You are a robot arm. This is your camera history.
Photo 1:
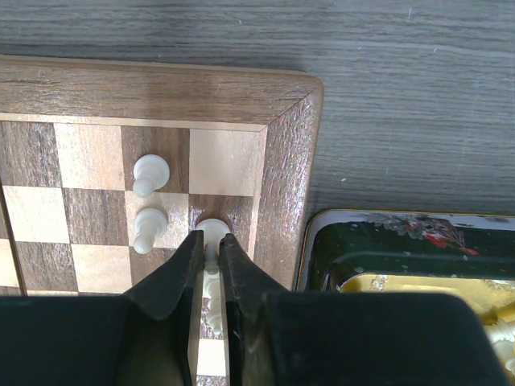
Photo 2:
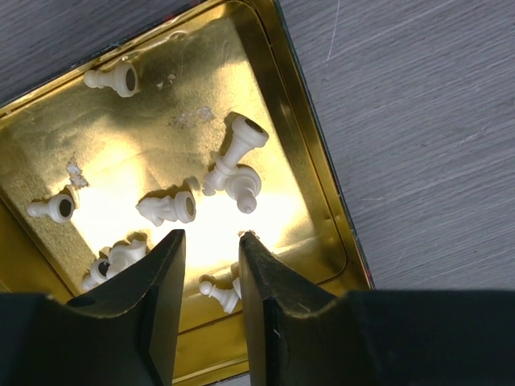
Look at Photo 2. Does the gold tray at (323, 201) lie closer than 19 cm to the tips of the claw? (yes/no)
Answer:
yes
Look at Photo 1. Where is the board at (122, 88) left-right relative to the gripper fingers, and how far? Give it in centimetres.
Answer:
3.6 cm left, roughly.
